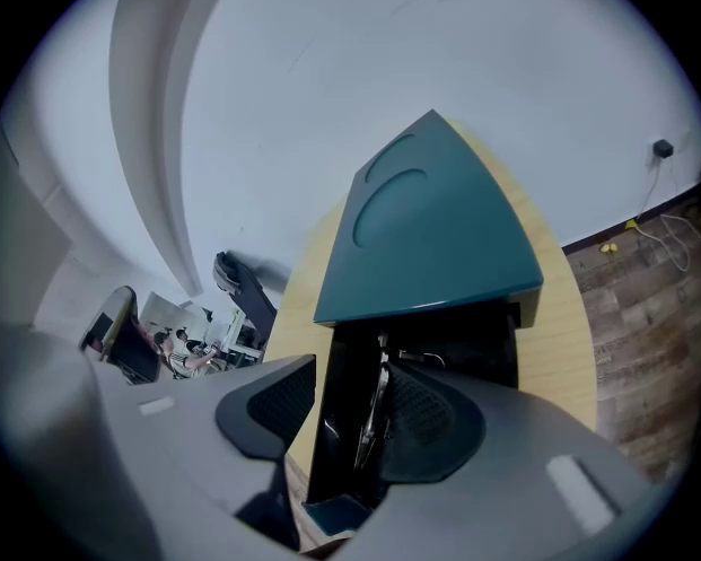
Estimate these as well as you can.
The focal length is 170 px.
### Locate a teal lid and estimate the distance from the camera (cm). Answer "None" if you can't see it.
(438, 226), 8.6 cm

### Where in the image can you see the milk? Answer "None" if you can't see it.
None

